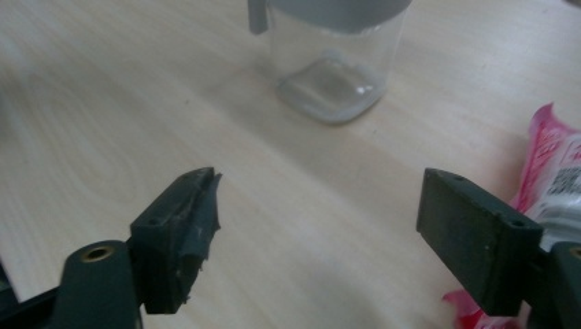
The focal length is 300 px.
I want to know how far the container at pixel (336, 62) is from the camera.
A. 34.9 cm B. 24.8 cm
B
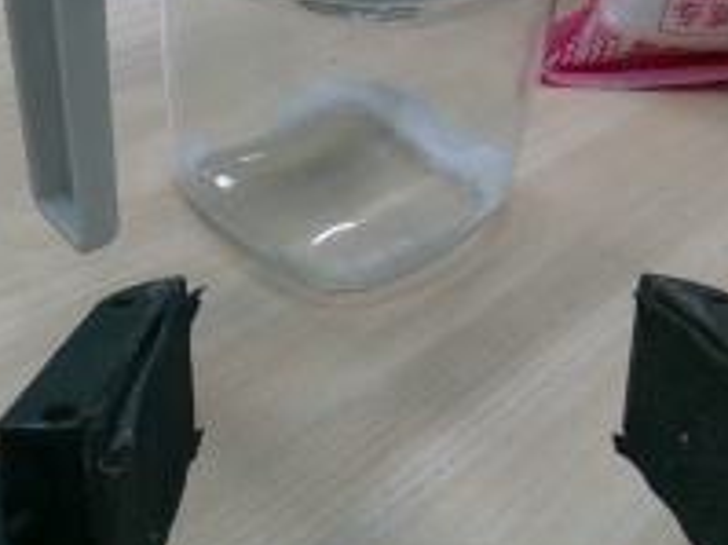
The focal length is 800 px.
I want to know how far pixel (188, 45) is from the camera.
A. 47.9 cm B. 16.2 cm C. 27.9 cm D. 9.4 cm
B
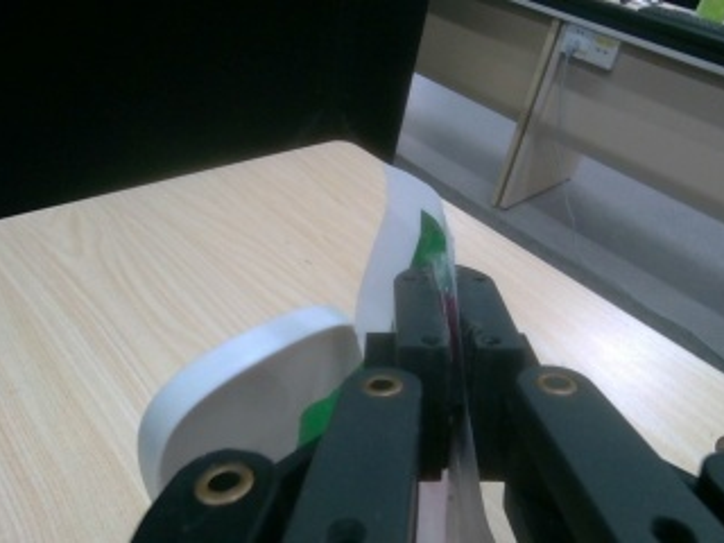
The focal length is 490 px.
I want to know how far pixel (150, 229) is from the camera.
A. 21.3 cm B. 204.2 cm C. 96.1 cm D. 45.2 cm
D
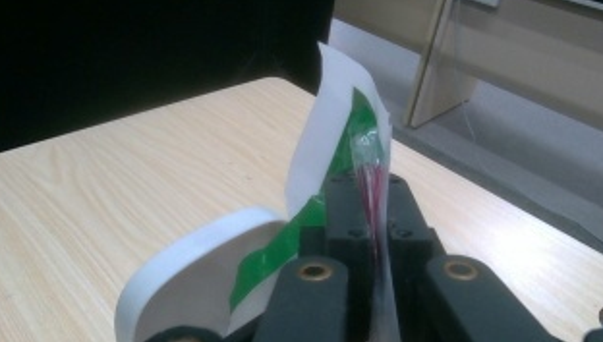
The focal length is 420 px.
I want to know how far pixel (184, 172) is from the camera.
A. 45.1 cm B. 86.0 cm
A
